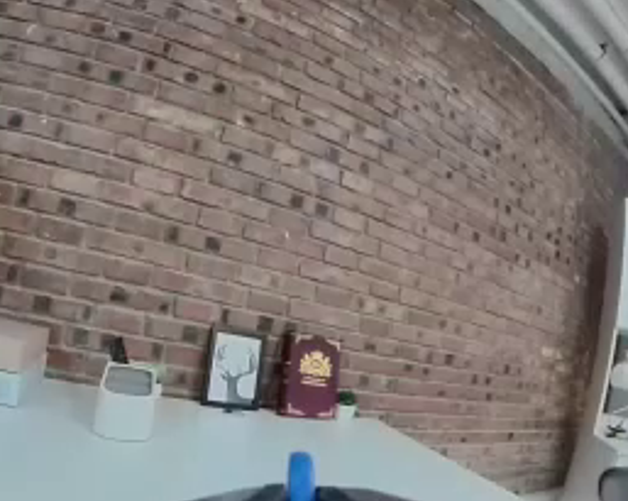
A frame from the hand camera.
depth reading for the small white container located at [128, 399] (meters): 0.534
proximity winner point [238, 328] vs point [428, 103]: point [238, 328]
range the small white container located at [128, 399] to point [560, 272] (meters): 1.957
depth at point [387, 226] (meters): 1.194
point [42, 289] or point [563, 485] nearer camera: point [42, 289]
